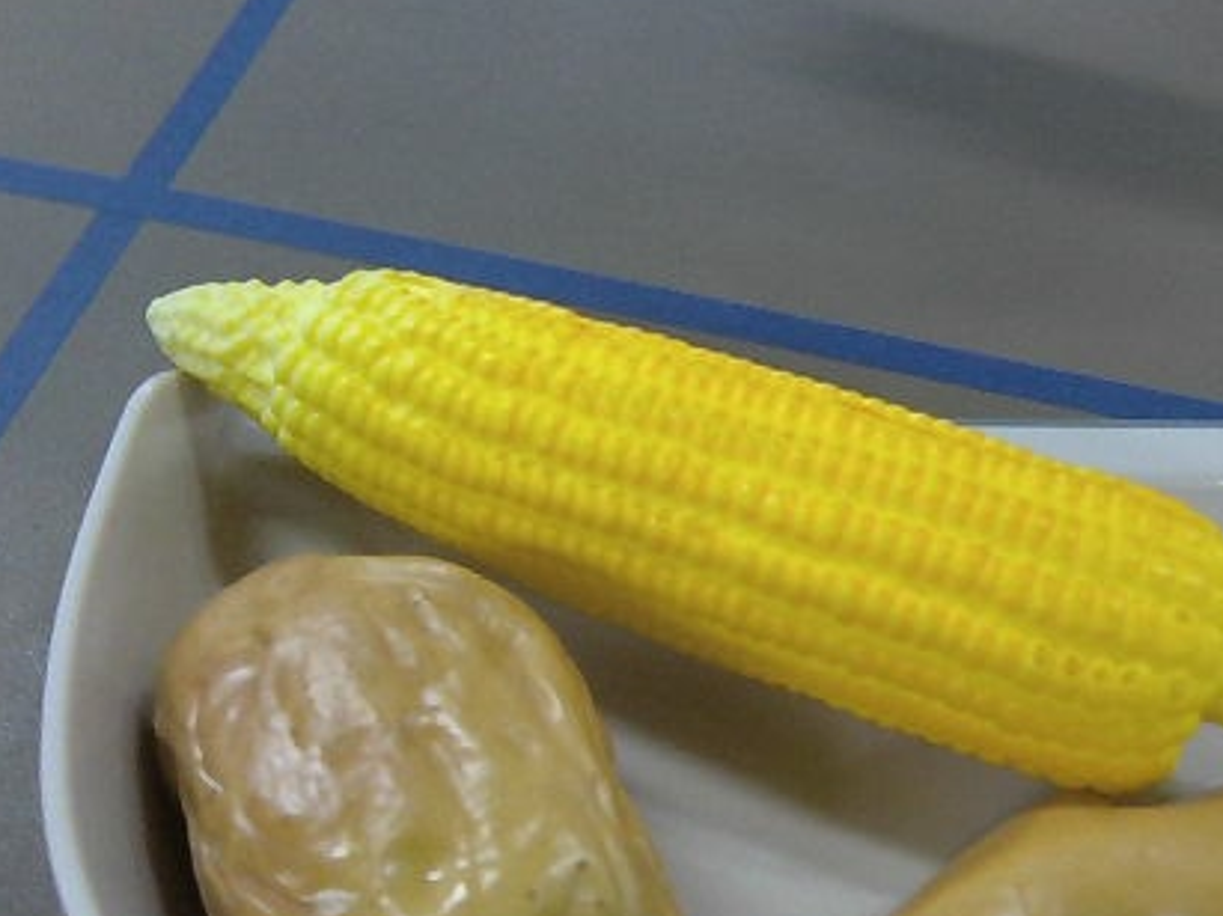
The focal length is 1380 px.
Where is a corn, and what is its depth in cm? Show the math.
Location: (1028, 611)
Endpoints: (736, 671), (829, 386)
Apparent span = sqrt((829 - 736)^2 + (671 - 386)^2) = 300 px
Physical span: about 4.5 cm
Distance = focal length * physical span / apparent span = 1380 * 4.5 / 300 = 20.7 cm
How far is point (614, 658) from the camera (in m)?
0.237
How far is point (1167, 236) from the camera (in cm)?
31.1
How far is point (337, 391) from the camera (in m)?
0.212
